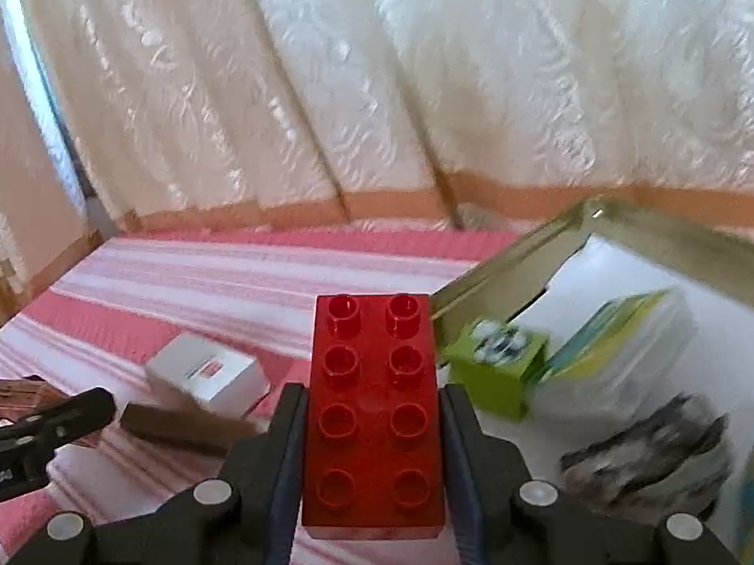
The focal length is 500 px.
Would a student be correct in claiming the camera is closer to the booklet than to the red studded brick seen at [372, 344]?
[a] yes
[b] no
b
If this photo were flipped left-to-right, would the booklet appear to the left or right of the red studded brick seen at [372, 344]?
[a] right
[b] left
b
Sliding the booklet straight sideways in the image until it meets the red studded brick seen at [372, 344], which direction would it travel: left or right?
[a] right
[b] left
b
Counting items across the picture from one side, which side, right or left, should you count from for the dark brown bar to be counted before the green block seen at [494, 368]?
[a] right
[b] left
b
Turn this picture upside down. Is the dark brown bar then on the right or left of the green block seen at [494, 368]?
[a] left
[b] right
b
